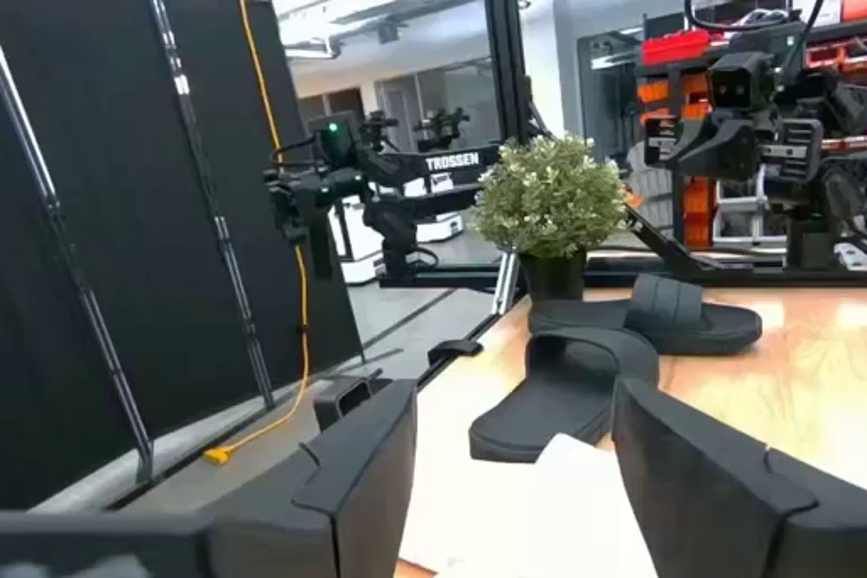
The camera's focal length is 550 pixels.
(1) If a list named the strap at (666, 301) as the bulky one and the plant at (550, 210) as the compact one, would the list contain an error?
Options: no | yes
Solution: yes
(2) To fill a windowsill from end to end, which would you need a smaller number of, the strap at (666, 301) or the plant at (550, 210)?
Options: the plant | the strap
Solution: the plant
